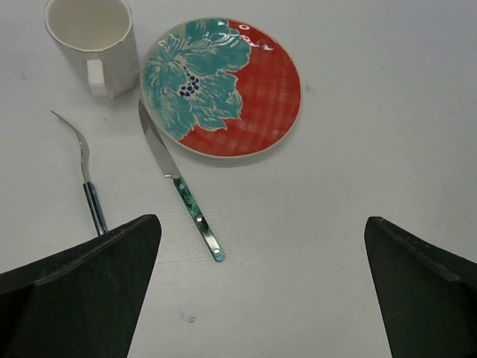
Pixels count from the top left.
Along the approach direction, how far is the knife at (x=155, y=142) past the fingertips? About 238mm.
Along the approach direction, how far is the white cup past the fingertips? About 299mm.
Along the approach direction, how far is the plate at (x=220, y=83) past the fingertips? About 327mm.
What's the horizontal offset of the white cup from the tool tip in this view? That's 203mm to the left.
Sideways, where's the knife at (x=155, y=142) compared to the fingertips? Roughly 148mm to the left.
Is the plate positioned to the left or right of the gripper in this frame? Should be left.
